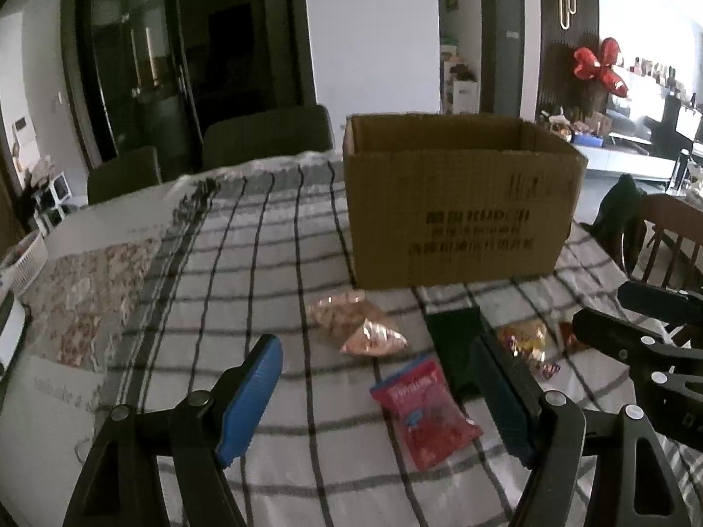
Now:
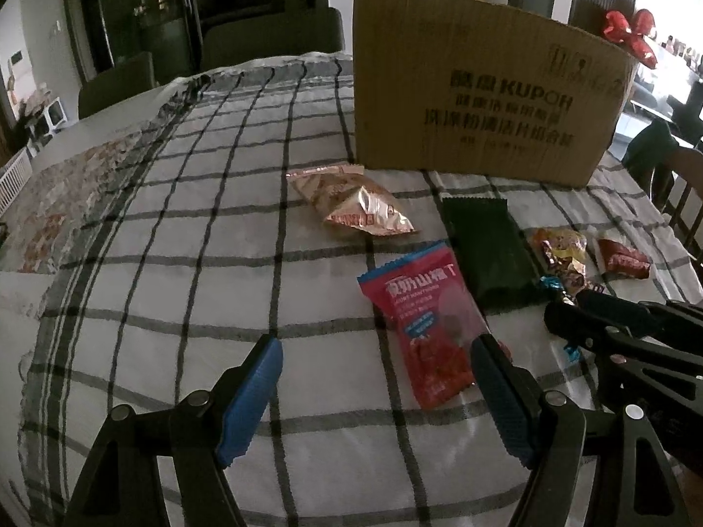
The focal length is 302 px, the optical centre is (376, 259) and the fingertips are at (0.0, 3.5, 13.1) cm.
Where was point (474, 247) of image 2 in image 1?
[453, 351]
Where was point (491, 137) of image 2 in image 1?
[464, 255]
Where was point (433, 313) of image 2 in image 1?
[422, 410]
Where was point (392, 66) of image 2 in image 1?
[379, 217]
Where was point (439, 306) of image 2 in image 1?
[425, 404]
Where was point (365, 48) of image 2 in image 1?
[358, 205]
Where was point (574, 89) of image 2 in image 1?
[530, 203]
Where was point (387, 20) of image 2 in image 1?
[372, 181]
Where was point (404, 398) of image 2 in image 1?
[407, 465]
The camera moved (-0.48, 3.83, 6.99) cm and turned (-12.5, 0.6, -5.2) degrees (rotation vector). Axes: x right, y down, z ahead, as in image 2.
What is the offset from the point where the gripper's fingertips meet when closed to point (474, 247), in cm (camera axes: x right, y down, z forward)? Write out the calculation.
Same point in image 1: (453, 351)
Lens distortion: too large to triangulate
Depth ≈ 19.0 cm
Right of the camera ≈ 6.4 cm
Down from the camera ≈ -0.8 cm
From the fingertips = (right, down, depth) - fingertips = (6.4, -0.8, 19.0) - (0.0, 3.5, 13.1) = (6.4, -4.3, 5.9) cm
Would closing now pinch that exact spot? no
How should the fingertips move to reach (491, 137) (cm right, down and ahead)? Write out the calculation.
Same point in image 1: (464, 255)
Lens distortion: too large to triangulate
Depth ≈ 21.4 cm
Right of the camera ≈ 9.2 cm
Down from the camera ≈ -9.7 cm
From the fingertips = (right, down, depth) - fingertips = (9.2, -9.7, 21.4) - (0.0, 3.5, 13.1) = (9.2, -13.2, 8.3) cm
Would closing now pinch that exact spot? no
